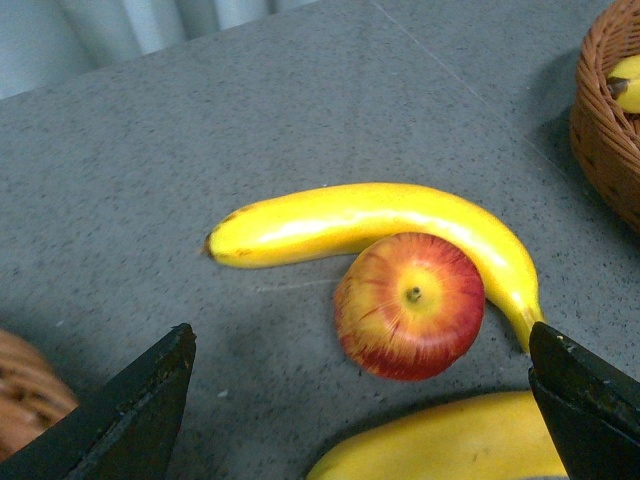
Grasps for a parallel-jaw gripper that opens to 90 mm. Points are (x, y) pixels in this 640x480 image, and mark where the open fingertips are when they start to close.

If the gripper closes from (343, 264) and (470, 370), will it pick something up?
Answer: Yes

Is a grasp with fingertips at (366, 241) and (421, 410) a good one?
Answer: Yes

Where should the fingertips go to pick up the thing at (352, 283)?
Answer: [[325, 271], [486, 363]]

